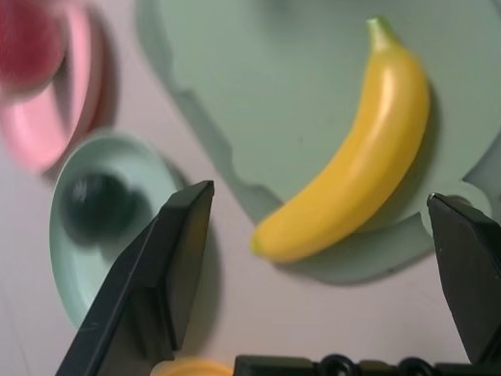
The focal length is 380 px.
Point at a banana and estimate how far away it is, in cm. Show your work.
Pixel: (372, 159)
Edge pixels: (300, 258), (410, 53)
Span in pixels = sqrt((410 - 300)^2 + (258 - 53)^2) = 233 px
Actual span: about 12.2 cm
Distance = focal length * actual span / span in pixels = 380 * 12.2 / 233 = 19.9 cm
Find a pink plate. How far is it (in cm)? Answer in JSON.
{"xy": [43, 121], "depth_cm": 40.5}
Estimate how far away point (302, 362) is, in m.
0.062
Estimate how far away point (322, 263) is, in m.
0.238
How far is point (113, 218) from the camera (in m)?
0.301
